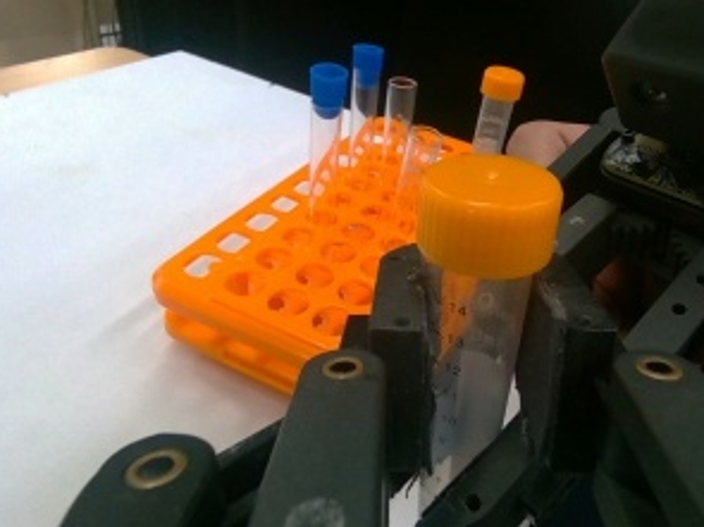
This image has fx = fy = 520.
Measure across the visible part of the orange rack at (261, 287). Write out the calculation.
Actual size ≈ 13.3 cm
Opposite edges: (199, 346), (398, 206)
Apparent size = √((398 − 199)² + (346 − 206)²) = 243 px
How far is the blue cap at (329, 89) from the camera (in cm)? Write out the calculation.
Actual size ≈ 2.3 cm
Opposite edges: (329, 63), (329, 115)
Apparent size = 115 − 63 = 52 px
Depth = focal length × actual size ÷ apparent size = 520 × 2.3 ÷ 52 = 23.0 cm
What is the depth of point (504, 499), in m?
0.093
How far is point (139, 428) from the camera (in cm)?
22.1
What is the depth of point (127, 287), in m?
0.284
